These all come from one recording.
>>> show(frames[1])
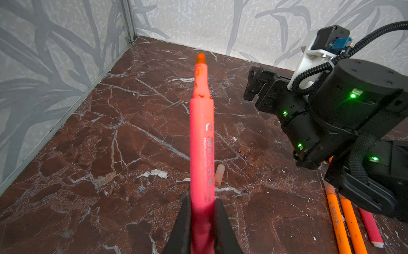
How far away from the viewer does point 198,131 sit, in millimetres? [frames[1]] Depth: 80 millimeters.
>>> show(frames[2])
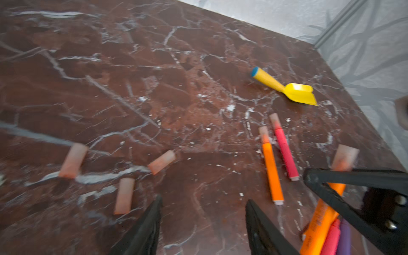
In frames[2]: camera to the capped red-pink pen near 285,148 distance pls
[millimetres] 287 millimeters, roughly.
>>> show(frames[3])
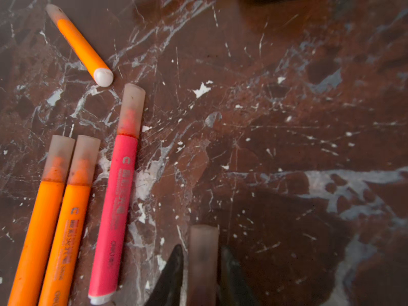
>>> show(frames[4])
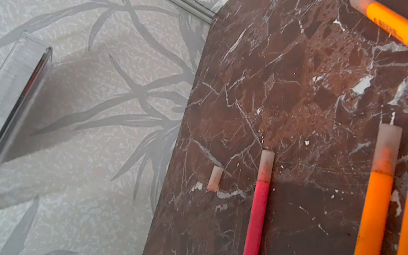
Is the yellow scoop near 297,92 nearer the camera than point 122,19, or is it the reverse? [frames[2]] Point 122,19, it seems.
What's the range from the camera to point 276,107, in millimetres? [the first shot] I'd estimate 262 millimeters.
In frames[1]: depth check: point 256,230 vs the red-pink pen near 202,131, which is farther Point 256,230 is more distant.
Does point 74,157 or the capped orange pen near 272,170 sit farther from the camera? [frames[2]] The capped orange pen near 272,170 is further.
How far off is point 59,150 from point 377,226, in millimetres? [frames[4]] Roughly 685 millimeters.
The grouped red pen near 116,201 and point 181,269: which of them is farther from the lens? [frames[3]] The more distant is the grouped red pen near 116,201.
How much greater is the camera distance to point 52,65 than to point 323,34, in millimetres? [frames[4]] Approximately 393 millimeters.
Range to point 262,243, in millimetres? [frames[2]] Depth: 75 millimeters.
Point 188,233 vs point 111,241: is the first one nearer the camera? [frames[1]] Yes
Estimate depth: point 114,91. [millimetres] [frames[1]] Roughly 373 millimeters.
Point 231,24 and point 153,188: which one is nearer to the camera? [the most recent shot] Point 231,24 sits closer.
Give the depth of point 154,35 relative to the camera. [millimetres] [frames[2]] It's about 330 millimeters away.
